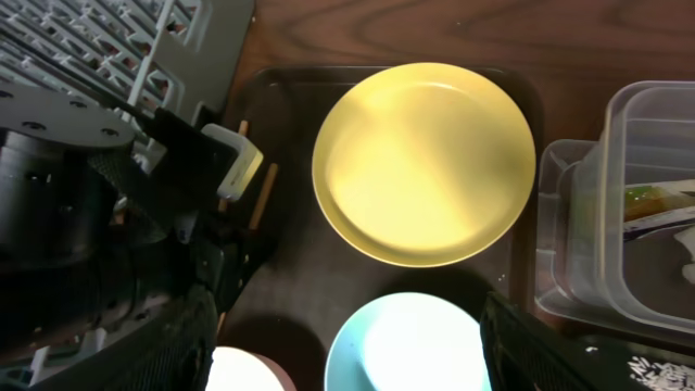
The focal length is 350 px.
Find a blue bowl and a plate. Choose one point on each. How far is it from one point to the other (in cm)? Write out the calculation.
Blue bowl: at (418, 348), depth ≈ 27.2 cm
Plate: at (422, 163), depth ≈ 31.4 cm
Gap across the image ≈ 14.7 cm
Depth gap = 31.4 - 27.2 = 4.2 cm
Total distance = sqrt(gap across the image^2 + depth gap^2) = sqrt(14.7^2 + 4.2^2) = 15.3 cm
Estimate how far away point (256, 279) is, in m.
0.323
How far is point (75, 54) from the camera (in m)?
0.440
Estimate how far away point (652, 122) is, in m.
0.217
